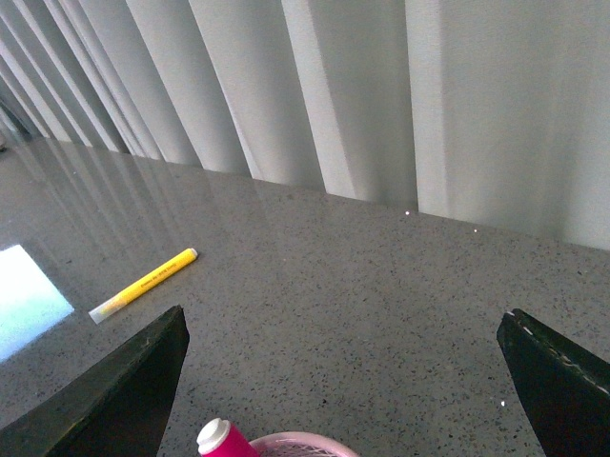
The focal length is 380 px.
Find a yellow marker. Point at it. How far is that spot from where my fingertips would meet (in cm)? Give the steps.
Where the fingertips would meet: at (335, 318), depth ≈ 10.0 cm
Yellow marker: at (144, 284), depth ≈ 44.8 cm
Ahead = object depth − fingertip depth = 44.8 − 10.0 = 34.8 cm
Right of the fingertips ≈ -19.8 cm
Down from the fingertips ≈ 3.8 cm
Straight-line distance = √(ahead² + right² + down²) = √(34.8² + (-19.8)² + 3.8²) = 40.2 cm
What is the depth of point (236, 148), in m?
0.666
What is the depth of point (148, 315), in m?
0.418
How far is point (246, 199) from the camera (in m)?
0.596
